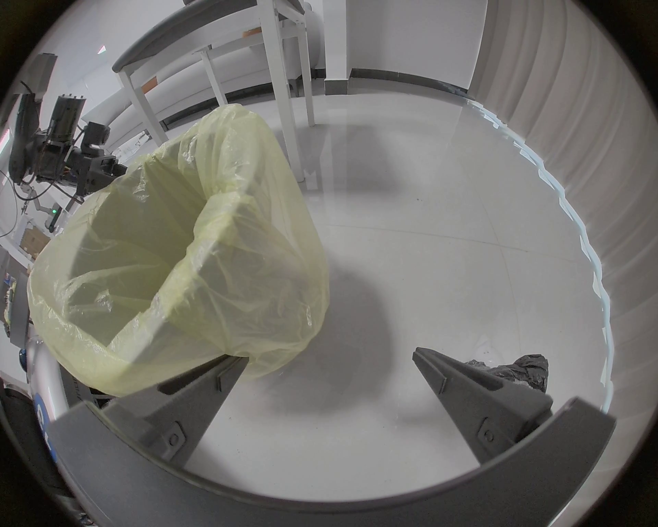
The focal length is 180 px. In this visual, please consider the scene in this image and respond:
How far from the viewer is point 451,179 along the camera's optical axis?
0.423 metres

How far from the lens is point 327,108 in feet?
2.276

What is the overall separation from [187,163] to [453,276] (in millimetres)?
422

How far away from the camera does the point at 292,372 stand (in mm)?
242

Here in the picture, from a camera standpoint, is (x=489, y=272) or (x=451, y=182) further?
(x=451, y=182)

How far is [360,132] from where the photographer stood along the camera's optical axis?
549mm

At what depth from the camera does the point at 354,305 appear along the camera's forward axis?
28.5 centimetres

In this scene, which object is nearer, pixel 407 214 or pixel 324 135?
pixel 407 214

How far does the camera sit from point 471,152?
1.660 feet

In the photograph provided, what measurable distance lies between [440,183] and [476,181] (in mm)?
158

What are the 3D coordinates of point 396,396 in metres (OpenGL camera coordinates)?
(0.100, -0.197, -0.218)

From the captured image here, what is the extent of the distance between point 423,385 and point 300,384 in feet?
0.619

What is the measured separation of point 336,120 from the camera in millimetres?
612

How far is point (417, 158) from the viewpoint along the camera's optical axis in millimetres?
468

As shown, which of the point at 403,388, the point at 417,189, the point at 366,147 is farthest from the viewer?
the point at 366,147

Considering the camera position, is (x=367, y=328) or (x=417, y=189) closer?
(x=367, y=328)

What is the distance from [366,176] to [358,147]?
0.529ft

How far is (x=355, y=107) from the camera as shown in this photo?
69.0 centimetres

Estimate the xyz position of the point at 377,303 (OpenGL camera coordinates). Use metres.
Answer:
(0.079, -0.064, -0.285)

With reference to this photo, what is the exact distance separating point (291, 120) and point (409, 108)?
842mm

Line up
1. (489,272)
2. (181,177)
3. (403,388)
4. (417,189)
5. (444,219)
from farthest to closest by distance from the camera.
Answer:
(417,189) → (444,219) → (489,272) → (403,388) → (181,177)

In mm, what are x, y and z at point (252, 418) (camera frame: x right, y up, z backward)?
(-120, -240, -208)

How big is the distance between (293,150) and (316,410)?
49.5 centimetres
